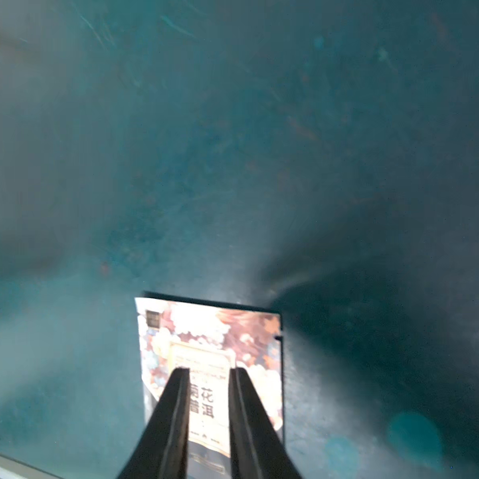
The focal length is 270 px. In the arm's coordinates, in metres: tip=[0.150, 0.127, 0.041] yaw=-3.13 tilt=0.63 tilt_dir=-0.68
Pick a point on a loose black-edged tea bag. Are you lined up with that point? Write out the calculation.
Loose black-edged tea bag: at (208, 331)
Where the gripper would land, going straight down: (237, 347)
Gap right in the picture ≈ -0.015 m
Gap up in the picture ≈ 0.004 m
Picture right, in the arm's axes = (cos(yaw), sin(yaw)) = (cos(-3.13), sin(-3.13)) = (-1.000, -0.012)
Picture up, in the arm's axes = (-sin(yaw), cos(yaw)) = (0.012, -1.000)
Move = gap right * picture right + gap up * picture up = -0.015 * (-1.000, -0.012) + 0.004 * (0.012, -1.000) = (0.015, -0.004) m
New position = tip + move = (0.150, 0.127) + (0.015, -0.004) = (0.165, 0.123) m
Distance to move = sqrt(0.015^2 + (-0.004)^2) = 0.016 m
Lined up (within 0.02 m)? 0.016 < 0.02, so yes
